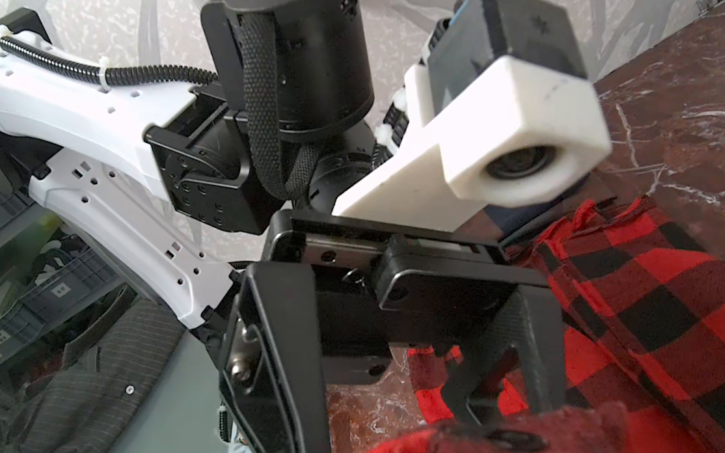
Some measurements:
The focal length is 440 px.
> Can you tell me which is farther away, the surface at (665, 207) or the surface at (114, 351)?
the surface at (114, 351)
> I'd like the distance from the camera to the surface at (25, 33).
12.7 inches
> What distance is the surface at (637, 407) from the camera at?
12.5 inches
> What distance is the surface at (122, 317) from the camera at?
29.5 inches
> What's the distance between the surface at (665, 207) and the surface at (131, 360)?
29.1 inches
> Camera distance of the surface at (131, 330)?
28.3 inches
